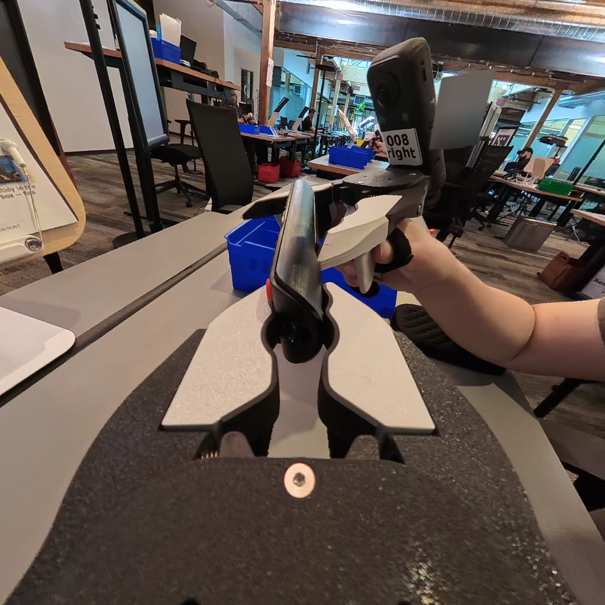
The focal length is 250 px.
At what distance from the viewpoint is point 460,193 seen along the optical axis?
170.2cm

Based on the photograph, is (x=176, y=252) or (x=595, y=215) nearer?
(x=176, y=252)

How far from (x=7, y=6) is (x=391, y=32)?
19.957 ft

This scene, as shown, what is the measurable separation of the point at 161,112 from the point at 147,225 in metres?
1.759

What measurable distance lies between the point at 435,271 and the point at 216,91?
297.2 cm

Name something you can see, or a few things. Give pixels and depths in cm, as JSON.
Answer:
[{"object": "grey table", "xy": [98, 376], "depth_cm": 28.6}, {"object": "black mat", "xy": [425, 330], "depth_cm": 41.4}, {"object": "blue bin", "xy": [252, 255], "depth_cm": 41.2}, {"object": "black remote", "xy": [296, 262], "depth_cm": 10.4}]

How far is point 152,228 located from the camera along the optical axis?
0.940 metres

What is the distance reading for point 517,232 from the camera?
3478 mm

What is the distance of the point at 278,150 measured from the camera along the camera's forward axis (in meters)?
4.562

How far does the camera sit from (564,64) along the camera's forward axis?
407.9 cm

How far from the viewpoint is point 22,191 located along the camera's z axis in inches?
9.27

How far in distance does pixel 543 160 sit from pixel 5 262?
5.247 meters

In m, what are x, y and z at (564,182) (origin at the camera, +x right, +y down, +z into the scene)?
(3.396, -1.556, 3.294)

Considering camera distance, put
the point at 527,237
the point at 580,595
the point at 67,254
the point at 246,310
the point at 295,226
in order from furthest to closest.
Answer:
the point at 527,237 > the point at 67,254 > the point at 580,595 > the point at 295,226 > the point at 246,310

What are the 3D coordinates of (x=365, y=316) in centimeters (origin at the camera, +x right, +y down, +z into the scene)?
(2.5, 0.6, 10.3)

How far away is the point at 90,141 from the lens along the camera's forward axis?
413.0 centimetres

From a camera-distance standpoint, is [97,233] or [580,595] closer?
[580,595]

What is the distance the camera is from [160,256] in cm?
52.3
